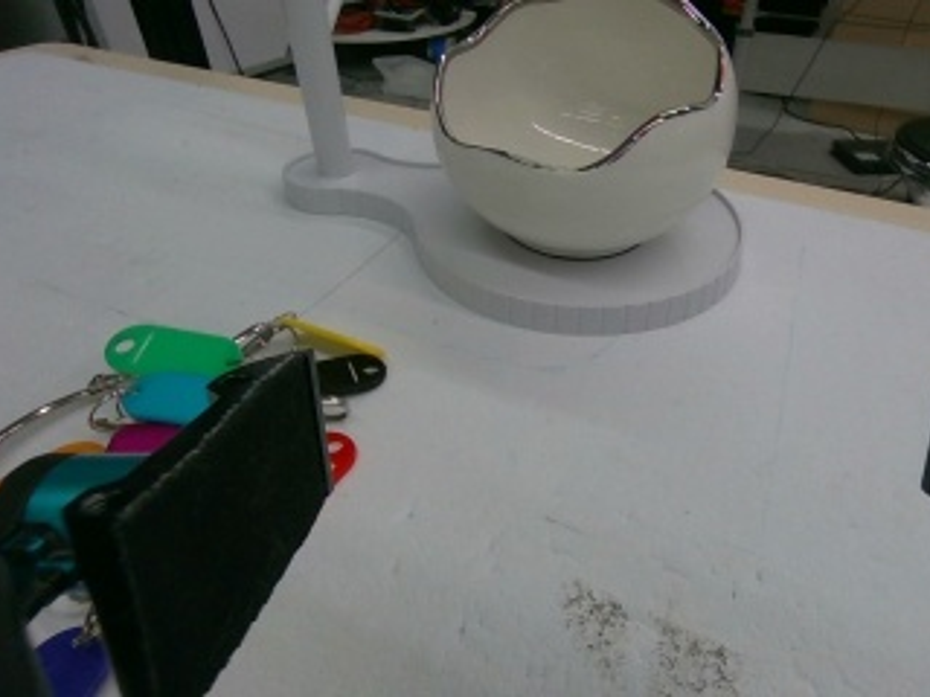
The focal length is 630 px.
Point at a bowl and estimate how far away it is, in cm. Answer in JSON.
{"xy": [582, 123], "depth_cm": 32.2}
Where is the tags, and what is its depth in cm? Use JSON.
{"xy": [161, 381], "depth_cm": 21.6}
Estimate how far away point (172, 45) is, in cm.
121.7
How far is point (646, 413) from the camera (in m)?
0.236
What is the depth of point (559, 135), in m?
0.323
